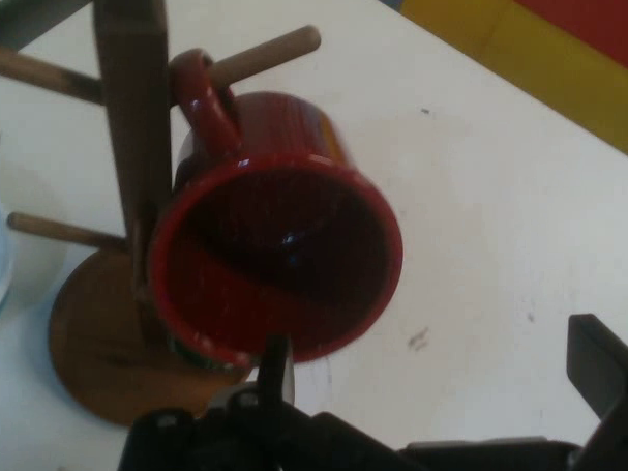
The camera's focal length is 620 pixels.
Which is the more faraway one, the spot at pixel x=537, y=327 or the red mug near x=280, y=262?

the spot at pixel x=537, y=327

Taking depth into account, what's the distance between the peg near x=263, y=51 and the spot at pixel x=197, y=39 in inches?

approx. 16.3 inches

